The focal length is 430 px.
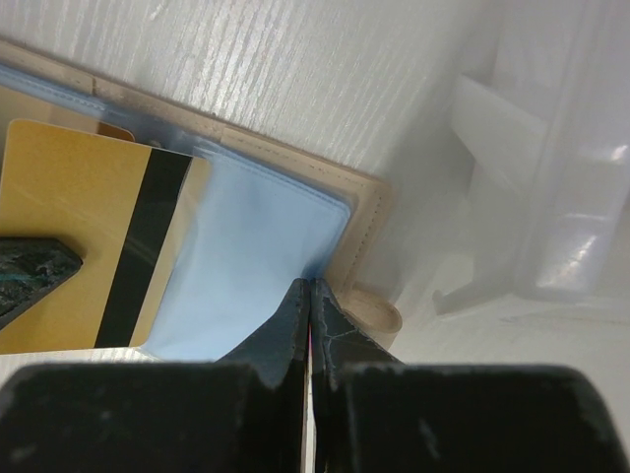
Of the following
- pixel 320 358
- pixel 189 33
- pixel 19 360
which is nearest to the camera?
pixel 320 358

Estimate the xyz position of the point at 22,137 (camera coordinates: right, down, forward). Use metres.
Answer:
(-0.080, -0.027, 0.115)

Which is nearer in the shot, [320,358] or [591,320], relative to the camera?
[320,358]

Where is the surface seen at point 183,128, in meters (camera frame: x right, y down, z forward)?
(-0.042, -0.034, 0.135)

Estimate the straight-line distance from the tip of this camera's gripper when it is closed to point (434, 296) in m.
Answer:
0.04

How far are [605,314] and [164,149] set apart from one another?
16.1cm

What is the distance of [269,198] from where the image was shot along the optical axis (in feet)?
0.46

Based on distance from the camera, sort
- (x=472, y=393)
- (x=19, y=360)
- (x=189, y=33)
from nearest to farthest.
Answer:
(x=472, y=393) < (x=189, y=33) < (x=19, y=360)

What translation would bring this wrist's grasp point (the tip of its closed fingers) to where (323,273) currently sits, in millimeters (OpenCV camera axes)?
(5, -5, -2)

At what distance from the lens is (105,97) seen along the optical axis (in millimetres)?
135

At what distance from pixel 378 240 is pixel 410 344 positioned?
0.05 metres

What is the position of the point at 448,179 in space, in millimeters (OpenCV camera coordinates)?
(42, -18, 134)

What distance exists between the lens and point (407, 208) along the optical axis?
140 millimetres

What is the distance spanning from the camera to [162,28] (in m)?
0.12

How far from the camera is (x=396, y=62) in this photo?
0.397ft

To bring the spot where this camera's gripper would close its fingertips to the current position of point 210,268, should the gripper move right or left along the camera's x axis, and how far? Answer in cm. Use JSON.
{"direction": "left", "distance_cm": 3.6}

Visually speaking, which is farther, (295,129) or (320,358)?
(295,129)

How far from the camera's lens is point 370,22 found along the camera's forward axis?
11.7 cm

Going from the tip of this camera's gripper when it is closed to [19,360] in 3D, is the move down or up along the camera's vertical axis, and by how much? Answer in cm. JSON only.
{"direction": "down", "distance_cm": 4.1}

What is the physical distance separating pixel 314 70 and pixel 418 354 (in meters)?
0.11

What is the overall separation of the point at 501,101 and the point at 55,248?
13.5 cm

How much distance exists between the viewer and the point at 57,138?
11.8 centimetres

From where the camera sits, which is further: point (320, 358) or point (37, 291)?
point (37, 291)

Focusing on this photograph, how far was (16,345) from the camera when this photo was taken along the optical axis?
134 millimetres

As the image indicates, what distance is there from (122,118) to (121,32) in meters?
0.03

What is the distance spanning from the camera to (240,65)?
0.415ft

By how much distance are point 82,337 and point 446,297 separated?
0.425 feet
